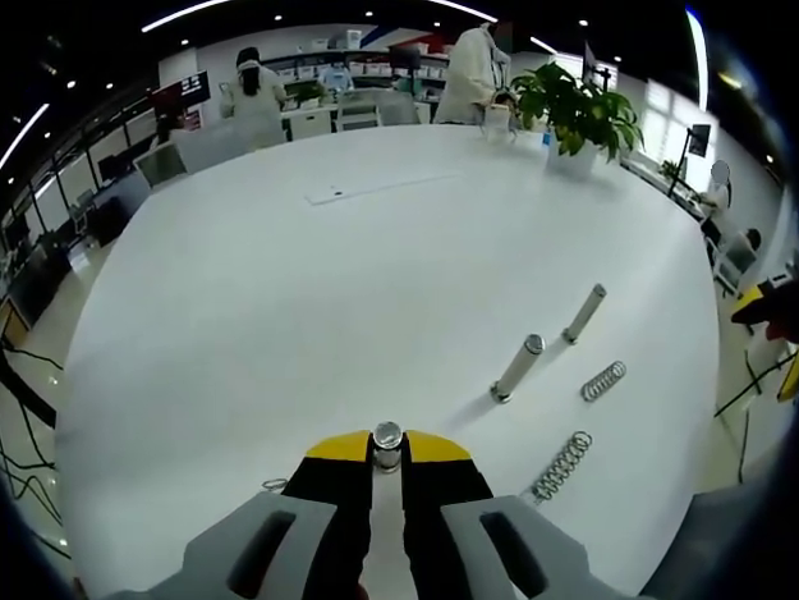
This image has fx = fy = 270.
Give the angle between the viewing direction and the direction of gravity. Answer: About 45°
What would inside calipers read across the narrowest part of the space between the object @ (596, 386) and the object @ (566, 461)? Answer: About 2.8 cm
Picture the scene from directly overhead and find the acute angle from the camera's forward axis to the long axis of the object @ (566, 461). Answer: About 51°
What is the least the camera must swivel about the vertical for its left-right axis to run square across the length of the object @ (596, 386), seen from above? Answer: About 70°
